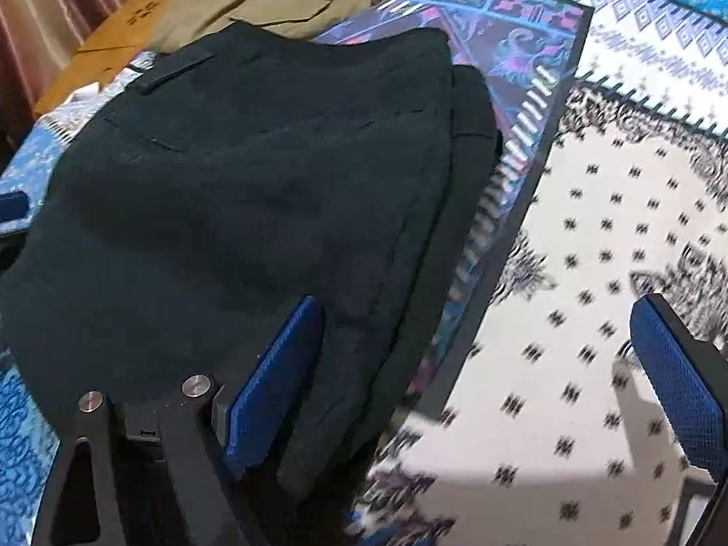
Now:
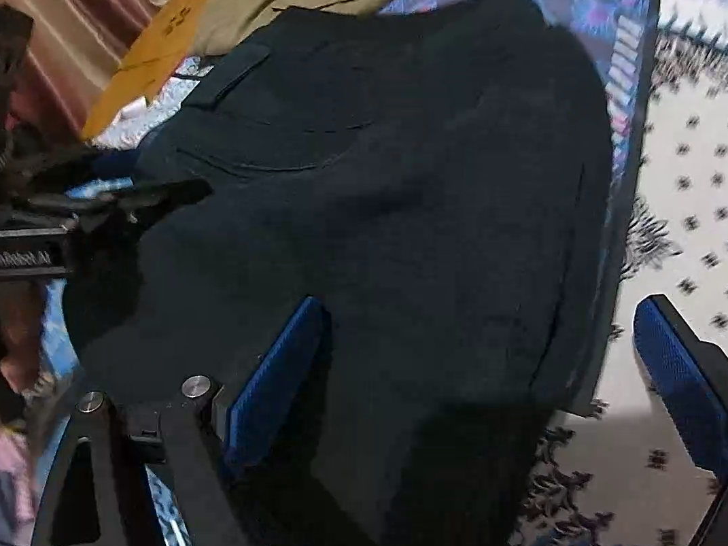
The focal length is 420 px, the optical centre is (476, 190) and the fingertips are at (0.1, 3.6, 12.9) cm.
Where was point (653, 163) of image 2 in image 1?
[543, 202]
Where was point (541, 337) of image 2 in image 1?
[385, 344]
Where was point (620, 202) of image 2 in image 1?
[503, 234]
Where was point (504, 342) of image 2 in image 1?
[354, 343]
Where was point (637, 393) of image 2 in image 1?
[488, 408]
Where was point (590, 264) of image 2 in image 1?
[447, 284]
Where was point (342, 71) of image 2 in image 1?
[274, 81]
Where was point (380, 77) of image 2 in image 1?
[305, 91]
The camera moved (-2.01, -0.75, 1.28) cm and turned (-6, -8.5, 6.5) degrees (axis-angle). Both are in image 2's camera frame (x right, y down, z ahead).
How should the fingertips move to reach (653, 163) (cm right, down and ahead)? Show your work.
Match in image 1: (543, 202)
Lens distortion: too large to triangulate
Depth by eye ≈ 17.6 cm
Right of the camera ≈ 7.9 cm
Down from the camera ≈ -1.2 cm
Offset = (right, down, depth) − fingertips = (7.9, -1.2, 17.6) − (0.1, 3.6, 12.9) = (7.8, -4.8, 4.7) cm
Is that point where the fingertips would close? no
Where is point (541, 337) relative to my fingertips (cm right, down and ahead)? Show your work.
Match in image 1: (385, 344)
Lens distortion: too large to triangulate
Depth by eye ≈ 11.1 cm
Right of the camera ≈ 1.8 cm
Down from the camera ≈ 4.1 cm
Offset = (right, down, depth) − fingertips = (1.8, 4.1, 11.1) − (0.1, 3.6, 12.9) = (1.7, 0.5, -1.8) cm
Is that point where the fingertips would close? yes
